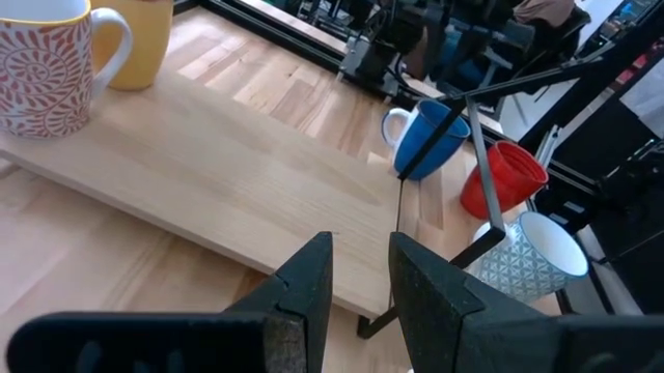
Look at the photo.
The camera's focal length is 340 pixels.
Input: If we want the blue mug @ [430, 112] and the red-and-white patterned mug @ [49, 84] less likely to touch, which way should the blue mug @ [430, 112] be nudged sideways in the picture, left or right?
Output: right
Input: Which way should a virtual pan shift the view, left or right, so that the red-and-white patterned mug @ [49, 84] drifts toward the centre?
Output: left
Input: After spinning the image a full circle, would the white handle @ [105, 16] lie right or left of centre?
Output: left
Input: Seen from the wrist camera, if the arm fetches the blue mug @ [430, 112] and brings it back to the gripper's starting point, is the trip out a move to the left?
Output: no
